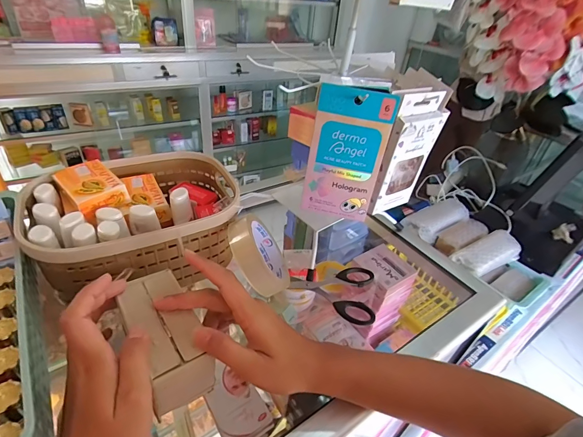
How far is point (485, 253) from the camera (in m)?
0.681
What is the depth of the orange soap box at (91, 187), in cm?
36.8
